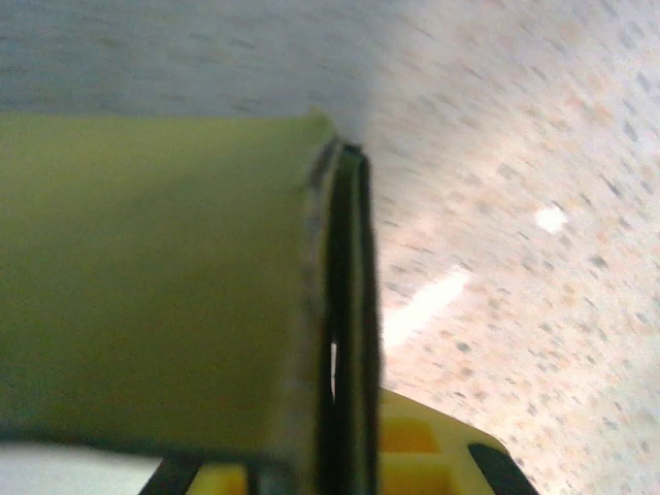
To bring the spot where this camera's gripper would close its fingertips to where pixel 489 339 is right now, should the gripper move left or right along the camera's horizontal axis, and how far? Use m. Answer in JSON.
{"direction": "right", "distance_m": 0.052}

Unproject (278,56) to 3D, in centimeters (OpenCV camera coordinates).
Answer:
(-1.4, -5.2, 10.7)

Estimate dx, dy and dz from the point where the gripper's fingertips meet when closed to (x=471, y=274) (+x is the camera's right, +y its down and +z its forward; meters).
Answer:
(0.043, -0.027, 0.035)

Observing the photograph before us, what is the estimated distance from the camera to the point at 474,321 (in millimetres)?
133

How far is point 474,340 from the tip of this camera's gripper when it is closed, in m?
0.06

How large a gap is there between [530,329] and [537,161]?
0.182 feet

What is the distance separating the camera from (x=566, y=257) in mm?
126

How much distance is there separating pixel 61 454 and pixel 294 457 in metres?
0.14

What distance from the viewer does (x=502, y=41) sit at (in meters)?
0.11

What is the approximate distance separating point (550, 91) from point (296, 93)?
70 mm

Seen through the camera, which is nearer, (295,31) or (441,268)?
(295,31)

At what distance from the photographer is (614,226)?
123 millimetres

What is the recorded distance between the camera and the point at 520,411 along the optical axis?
5.70 inches

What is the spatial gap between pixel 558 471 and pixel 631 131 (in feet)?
0.41

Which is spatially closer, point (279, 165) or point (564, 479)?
point (279, 165)

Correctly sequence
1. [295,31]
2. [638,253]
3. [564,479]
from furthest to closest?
1. [564,479]
2. [638,253]
3. [295,31]

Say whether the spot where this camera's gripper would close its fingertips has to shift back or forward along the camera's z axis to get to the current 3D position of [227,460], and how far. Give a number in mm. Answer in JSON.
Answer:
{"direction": "back", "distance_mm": 32}

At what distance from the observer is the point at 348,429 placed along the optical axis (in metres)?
0.07

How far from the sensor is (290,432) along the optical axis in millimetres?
71

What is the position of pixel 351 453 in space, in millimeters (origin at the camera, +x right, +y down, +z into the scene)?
(3, 31, 61)

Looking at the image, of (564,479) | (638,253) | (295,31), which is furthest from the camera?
(564,479)

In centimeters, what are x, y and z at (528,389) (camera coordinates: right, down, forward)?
(7.0, 4.9, 14.2)

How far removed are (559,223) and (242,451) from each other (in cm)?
11.0

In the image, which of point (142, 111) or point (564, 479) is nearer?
point (142, 111)

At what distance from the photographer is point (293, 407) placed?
7.6cm

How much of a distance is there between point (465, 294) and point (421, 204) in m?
0.03

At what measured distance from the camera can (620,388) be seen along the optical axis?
14.2 cm
